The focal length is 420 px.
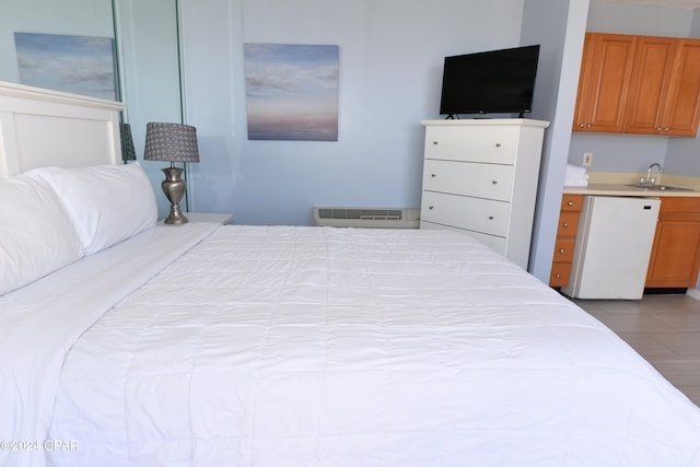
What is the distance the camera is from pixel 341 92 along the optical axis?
3693 millimetres

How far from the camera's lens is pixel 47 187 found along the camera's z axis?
1663 mm

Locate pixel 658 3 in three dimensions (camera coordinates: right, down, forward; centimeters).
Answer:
(257, -191, 349)

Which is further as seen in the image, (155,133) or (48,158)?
(155,133)

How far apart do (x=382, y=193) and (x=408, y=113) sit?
2.47 ft

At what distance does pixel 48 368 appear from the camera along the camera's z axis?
3.31 ft

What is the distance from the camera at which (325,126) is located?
12.2 ft

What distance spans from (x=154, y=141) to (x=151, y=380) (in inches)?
78.8

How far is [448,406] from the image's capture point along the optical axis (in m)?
1.04

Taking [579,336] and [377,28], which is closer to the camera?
[579,336]

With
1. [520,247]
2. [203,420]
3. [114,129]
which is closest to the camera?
[203,420]

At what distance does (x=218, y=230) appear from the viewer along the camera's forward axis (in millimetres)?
2391

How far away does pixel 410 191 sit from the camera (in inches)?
155

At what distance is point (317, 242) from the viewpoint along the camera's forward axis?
2188mm

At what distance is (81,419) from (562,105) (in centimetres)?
327

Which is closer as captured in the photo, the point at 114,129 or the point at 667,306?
the point at 114,129

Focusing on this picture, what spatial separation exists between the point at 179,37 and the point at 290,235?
2.33 m

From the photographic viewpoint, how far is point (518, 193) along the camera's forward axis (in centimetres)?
309

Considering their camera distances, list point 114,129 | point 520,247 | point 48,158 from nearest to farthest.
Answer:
point 48,158 → point 114,129 → point 520,247

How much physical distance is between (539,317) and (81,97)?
90.3 inches

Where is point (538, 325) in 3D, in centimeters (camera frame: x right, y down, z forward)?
(57, 28, 126)

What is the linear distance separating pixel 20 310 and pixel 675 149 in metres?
4.70

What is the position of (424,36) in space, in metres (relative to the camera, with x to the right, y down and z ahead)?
(0.65, -1.71, 3.65)
